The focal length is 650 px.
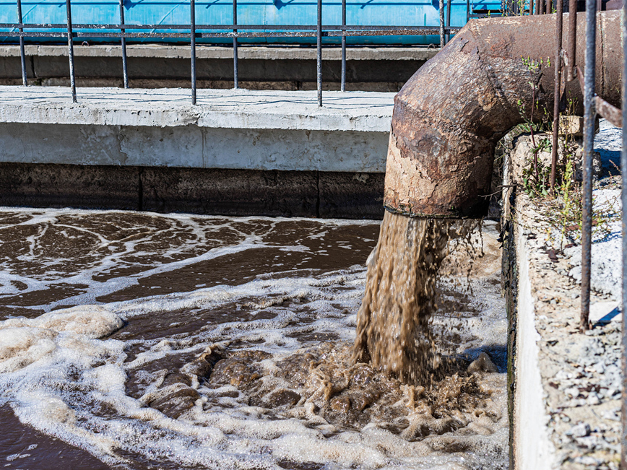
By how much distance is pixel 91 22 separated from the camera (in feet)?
37.9

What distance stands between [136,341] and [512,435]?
2.41 metres

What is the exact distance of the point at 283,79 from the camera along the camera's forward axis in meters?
10.0

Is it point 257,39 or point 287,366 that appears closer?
point 287,366

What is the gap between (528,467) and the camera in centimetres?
153

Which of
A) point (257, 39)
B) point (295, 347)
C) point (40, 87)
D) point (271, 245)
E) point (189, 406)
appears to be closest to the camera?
point (189, 406)

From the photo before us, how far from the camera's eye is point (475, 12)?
1021cm

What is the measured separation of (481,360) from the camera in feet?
11.5

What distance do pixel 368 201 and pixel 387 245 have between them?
3361mm

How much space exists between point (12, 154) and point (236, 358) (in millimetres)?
4178

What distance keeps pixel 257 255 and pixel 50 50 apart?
661 cm

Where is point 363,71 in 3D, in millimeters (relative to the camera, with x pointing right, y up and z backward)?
(769, 2502, -9925)

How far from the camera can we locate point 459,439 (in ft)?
9.29

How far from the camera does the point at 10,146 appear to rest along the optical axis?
651cm

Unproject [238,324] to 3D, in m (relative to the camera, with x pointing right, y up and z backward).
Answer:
(-0.49, -0.58, -4.20)

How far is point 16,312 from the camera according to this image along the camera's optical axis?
14.3 feet

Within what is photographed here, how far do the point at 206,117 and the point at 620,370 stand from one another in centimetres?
500

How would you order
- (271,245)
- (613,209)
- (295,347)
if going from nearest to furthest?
1. (613,209)
2. (295,347)
3. (271,245)

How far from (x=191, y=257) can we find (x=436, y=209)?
316 centimetres

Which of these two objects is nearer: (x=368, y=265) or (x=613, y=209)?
(x=613, y=209)

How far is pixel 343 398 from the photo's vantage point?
3.14 meters

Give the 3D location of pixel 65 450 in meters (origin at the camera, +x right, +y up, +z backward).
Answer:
(-1.06, -0.92, -2.75)

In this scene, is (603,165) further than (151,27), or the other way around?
(151,27)
